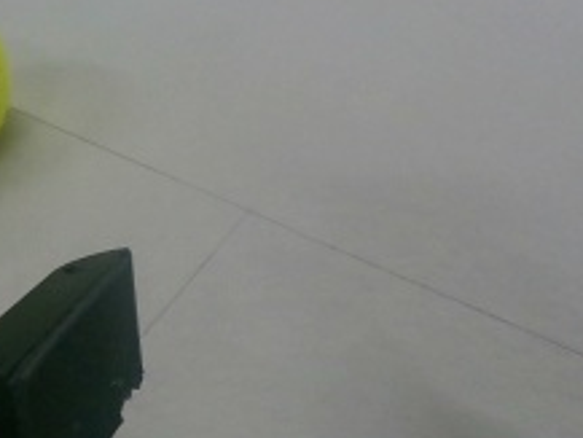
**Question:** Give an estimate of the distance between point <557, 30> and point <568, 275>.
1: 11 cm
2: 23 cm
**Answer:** 1: 11 cm

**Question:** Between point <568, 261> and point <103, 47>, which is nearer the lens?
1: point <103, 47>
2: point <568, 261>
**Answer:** 2: point <568, 261>

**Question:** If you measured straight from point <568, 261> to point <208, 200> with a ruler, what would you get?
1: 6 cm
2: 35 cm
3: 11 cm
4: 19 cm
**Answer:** 3: 11 cm

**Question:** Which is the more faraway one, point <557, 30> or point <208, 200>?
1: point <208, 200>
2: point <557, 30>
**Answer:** 2: point <557, 30>

